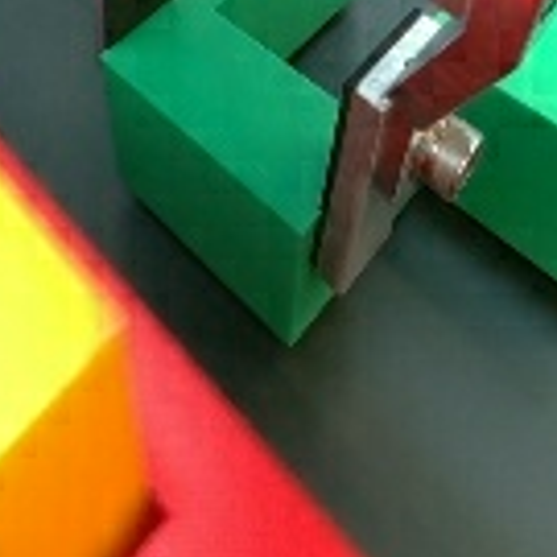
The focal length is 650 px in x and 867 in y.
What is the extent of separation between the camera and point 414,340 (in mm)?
159

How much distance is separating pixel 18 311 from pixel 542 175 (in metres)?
0.143

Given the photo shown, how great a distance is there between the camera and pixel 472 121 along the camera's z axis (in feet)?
0.569

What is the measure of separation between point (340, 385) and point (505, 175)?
0.062 meters

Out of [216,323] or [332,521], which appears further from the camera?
[216,323]

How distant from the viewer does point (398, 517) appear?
13.8 cm

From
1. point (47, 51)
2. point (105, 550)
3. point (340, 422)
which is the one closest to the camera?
point (105, 550)

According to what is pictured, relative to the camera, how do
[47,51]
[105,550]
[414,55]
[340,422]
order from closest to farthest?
[105,550] < [414,55] < [340,422] < [47,51]

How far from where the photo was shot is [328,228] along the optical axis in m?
0.136

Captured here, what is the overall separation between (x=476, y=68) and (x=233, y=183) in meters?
0.058

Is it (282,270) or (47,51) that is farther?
(47,51)

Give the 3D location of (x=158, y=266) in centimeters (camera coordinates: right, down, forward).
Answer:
(-3.1, -0.2, 16.3)

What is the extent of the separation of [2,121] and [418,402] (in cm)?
13.1

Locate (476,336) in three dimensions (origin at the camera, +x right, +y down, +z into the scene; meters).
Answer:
(0.046, 0.010, 0.161)

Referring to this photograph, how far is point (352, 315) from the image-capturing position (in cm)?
16.1

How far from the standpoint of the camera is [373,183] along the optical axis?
0.126 meters

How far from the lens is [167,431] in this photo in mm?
83

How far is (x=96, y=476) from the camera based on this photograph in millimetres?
65

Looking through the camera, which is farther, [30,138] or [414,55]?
[30,138]

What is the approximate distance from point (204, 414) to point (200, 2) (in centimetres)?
11.4

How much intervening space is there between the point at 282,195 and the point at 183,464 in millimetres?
71

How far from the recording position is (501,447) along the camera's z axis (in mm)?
147

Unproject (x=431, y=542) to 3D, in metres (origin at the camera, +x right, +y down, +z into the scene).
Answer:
(0.030, 0.040, 0.136)
